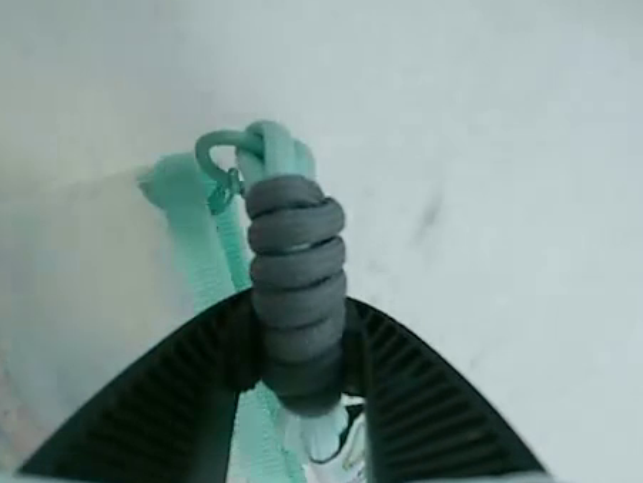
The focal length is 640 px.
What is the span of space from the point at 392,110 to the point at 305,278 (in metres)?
0.158

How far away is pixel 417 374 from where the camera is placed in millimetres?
107

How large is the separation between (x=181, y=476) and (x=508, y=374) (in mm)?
216

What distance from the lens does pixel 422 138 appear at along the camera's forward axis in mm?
262

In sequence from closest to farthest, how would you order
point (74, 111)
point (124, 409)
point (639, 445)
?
point (124, 409), point (74, 111), point (639, 445)

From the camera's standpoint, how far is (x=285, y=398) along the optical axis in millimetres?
121

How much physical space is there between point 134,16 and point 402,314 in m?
0.156

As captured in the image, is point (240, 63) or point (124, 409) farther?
point (240, 63)

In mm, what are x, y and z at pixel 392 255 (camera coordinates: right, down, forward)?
(29, 6, 262)

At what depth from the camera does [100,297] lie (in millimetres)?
238

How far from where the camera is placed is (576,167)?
27.8 cm

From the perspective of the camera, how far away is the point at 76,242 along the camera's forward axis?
23.5 cm

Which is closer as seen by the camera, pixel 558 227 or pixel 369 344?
pixel 369 344

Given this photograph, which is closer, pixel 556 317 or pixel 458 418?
pixel 458 418

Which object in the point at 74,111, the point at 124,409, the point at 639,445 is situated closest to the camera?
the point at 124,409

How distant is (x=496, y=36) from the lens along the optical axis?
0.265 meters

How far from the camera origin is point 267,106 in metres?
0.248

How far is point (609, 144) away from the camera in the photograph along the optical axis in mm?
280

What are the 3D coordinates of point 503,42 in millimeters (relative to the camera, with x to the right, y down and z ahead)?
(77, -84, 266)

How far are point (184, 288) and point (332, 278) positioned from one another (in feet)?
0.446

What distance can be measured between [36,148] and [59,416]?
3.80 inches

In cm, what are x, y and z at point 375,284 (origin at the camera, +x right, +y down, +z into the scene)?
(2.2, 1.7, 26.1)

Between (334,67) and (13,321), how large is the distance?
0.498 ft
